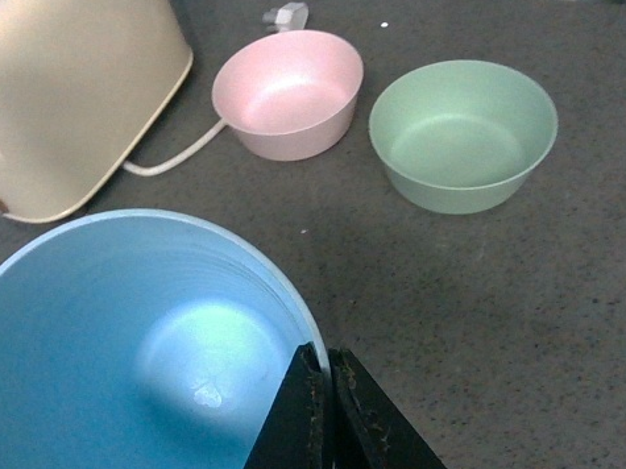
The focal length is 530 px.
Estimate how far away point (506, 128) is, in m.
0.37
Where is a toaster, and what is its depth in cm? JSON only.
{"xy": [28, 79], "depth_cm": 34.1}
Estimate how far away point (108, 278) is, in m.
0.14
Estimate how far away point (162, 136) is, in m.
0.46
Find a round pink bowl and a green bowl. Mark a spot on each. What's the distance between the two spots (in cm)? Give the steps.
Round pink bowl: at (285, 92), depth ≈ 44.7 cm
Green bowl: at (461, 129), depth ≈ 38.9 cm
Difference in the image plane ≈ 13.6 cm
Depth difference = 44.7 - 38.9 = 5.8 cm
Distance = √(difference in the image plane² + depth difference²) = √(13.6² + 5.8²) = 14.8 cm
